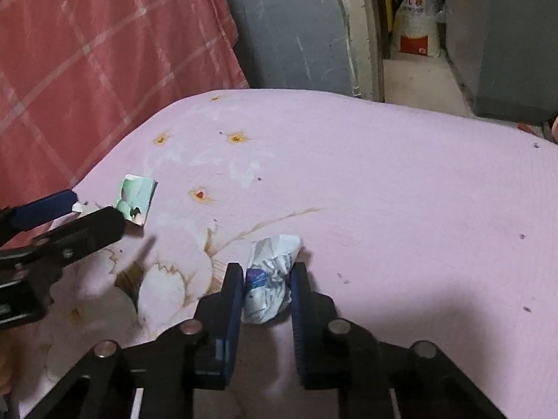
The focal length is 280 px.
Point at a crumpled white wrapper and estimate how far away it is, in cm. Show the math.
Position in the image: (271, 273)
Opposite edges: (259, 324), (279, 234)
Apparent span = √((279 - 259)² + (324 - 234)²) = 92 px
Physical span ≈ 4.0 cm
Distance = focal length × physical span / apparent span = 280 × 4.0 / 92 = 12.2 cm
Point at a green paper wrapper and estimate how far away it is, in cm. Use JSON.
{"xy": [136, 200], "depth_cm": 18.2}
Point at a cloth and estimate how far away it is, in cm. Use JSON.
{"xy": [430, 195], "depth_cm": 12.5}
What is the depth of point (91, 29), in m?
0.23
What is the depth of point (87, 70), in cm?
24.7
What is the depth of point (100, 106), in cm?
27.7
